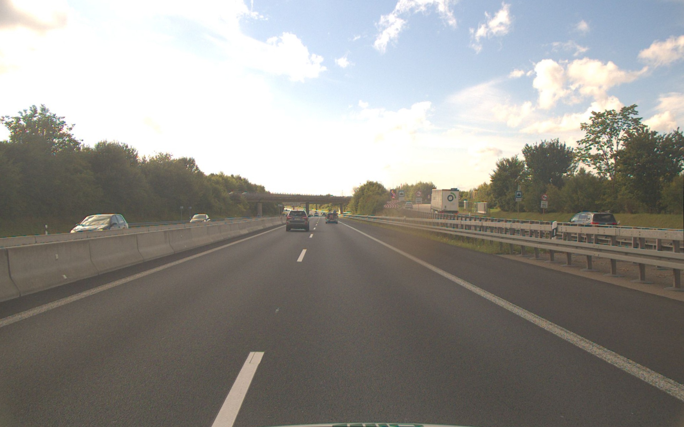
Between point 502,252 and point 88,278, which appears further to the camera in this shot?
point 502,252

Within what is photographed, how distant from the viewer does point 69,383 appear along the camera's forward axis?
5.24 metres

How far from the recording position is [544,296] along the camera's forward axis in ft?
35.4

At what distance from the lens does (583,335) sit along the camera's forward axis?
7430 millimetres

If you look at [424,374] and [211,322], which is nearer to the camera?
[424,374]

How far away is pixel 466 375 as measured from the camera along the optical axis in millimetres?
5423

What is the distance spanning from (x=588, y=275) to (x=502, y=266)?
8.82 ft

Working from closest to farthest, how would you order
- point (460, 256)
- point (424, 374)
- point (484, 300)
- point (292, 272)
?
point (424, 374), point (484, 300), point (292, 272), point (460, 256)

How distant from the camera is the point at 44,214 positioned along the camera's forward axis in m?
52.9

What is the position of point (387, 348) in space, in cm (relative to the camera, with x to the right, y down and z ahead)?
(45, 150, 653)

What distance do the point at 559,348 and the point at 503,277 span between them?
7641 mm

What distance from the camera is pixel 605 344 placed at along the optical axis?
22.9ft

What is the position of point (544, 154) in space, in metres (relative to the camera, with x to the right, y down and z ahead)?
(24.21, -6.55, 70.81)

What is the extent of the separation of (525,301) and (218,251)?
14561 mm

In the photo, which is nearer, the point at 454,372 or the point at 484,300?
the point at 454,372

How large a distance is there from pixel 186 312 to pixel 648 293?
28.8ft

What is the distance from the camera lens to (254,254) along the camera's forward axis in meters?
20.7

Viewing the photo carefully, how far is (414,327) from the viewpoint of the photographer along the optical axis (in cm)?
774

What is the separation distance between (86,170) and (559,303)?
206 ft

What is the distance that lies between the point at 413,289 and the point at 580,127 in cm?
5031

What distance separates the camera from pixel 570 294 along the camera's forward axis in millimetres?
11102

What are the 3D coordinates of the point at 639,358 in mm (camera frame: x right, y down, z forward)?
(3143, 1521, 6193)

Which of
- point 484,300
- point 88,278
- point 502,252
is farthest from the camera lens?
point 502,252
